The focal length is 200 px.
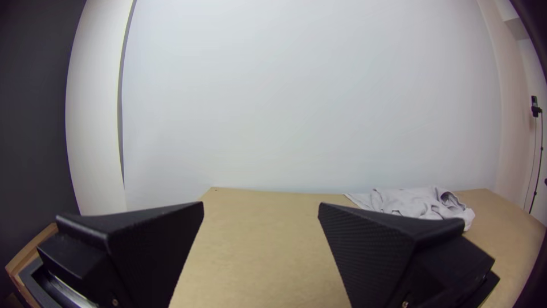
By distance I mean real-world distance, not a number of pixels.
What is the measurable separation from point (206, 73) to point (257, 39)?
0.620 ft

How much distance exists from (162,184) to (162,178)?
0.077 ft

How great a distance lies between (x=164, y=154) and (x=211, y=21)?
1.556 ft

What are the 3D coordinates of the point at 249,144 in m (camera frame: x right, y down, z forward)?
(-0.034, -0.035, 0.569)

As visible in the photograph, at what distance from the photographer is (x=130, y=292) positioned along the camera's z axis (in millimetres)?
40

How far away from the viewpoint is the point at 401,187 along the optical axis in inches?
21.18

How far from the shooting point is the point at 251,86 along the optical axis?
54.3 centimetres

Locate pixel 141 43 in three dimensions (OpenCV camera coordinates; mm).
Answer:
(-459, -431, 558)

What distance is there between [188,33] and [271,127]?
16.77 inches

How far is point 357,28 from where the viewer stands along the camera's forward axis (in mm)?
470

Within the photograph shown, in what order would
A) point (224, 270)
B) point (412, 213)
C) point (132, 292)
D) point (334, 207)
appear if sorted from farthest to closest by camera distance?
point (412, 213)
point (224, 270)
point (334, 207)
point (132, 292)

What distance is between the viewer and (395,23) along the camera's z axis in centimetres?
44.1

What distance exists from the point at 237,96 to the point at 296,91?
17.1 cm

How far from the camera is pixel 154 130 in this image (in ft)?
1.972

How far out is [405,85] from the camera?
0.483 meters

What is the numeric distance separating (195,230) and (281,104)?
19.44 inches

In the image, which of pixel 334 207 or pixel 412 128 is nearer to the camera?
pixel 334 207

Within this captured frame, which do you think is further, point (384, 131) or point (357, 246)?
point (384, 131)

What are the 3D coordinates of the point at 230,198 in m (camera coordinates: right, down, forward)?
(-0.082, 0.112, 0.515)

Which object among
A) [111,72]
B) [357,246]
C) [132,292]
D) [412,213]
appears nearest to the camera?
[132,292]

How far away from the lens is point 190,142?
23.23 inches

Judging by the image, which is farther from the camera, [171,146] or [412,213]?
[171,146]

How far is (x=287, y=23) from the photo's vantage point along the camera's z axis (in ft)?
1.631
